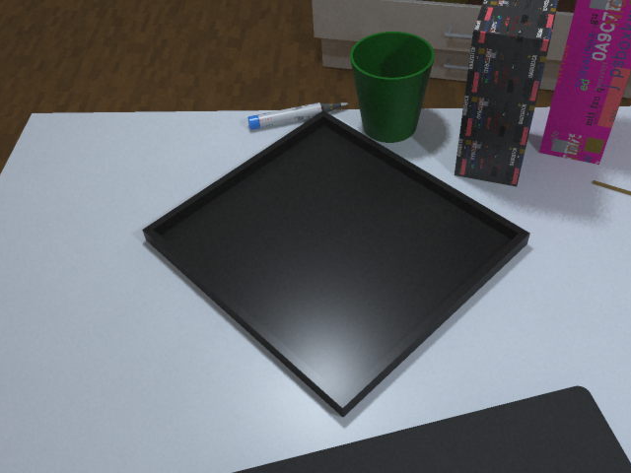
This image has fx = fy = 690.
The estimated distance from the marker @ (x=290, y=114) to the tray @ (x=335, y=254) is 216 millimetres.
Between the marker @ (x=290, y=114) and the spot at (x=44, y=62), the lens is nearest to the marker @ (x=290, y=114).
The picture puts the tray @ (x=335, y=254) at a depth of 682 millimetres.
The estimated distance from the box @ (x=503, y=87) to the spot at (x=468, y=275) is 180 millimetres.
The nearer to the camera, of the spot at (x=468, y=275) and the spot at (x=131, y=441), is the spot at (x=131, y=441).
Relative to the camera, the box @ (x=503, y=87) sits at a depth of 651 millimetres.
